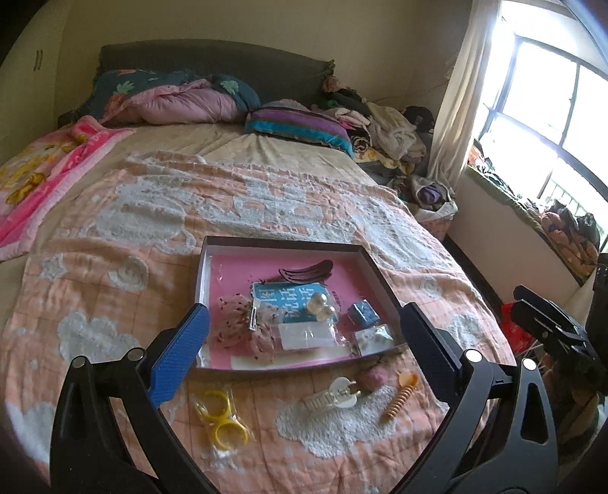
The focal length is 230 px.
A grasp on the small blue box requires a jaw opening of about 3.8 cm.
Between the dark hair clip @ <306, 271> and the peach blanket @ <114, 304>, the one closer to the camera is the peach blanket.
The pink bow clip @ <243, 327> is at a depth of 26.2 cm.
